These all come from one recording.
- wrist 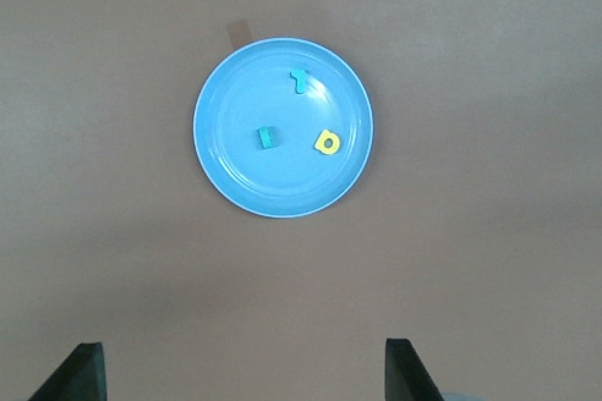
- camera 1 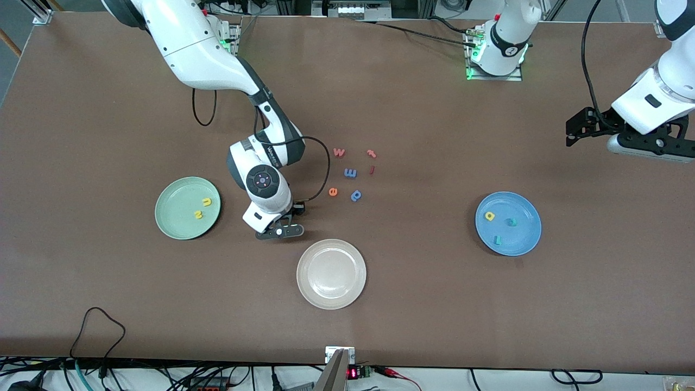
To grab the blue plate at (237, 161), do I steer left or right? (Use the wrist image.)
Left
